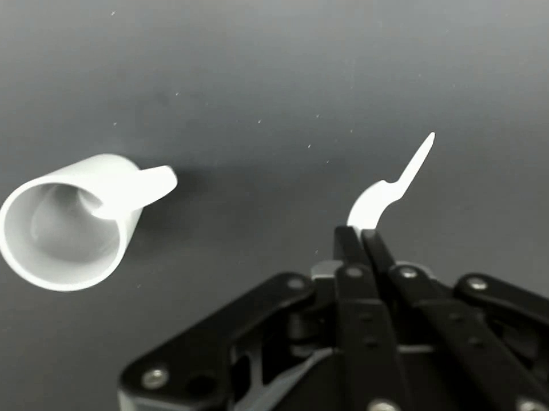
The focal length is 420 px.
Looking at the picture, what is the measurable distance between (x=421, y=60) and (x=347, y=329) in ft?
1.248

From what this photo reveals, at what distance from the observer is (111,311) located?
456 mm

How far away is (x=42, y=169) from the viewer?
1.333 ft

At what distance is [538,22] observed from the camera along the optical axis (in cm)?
40.9

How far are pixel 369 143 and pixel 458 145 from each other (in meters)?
0.098

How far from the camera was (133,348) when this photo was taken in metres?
0.471

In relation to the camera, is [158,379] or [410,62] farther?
[410,62]

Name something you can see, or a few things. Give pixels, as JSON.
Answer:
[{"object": "white spoon", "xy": [380, 194]}]

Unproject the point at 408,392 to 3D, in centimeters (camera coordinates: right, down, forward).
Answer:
(2.4, 3.3, 7.3)

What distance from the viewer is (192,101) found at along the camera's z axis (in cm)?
40.0

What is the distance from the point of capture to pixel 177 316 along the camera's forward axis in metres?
0.465

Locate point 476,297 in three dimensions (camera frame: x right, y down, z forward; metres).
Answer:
(0.056, 0.025, 0.115)

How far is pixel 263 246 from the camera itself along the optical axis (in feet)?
1.477

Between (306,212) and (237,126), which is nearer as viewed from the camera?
(237,126)

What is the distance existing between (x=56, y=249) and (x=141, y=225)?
0.099m

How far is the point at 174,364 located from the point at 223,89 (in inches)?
13.51

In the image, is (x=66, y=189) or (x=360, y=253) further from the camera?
(x=66, y=189)

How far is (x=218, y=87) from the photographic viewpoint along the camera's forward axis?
398mm
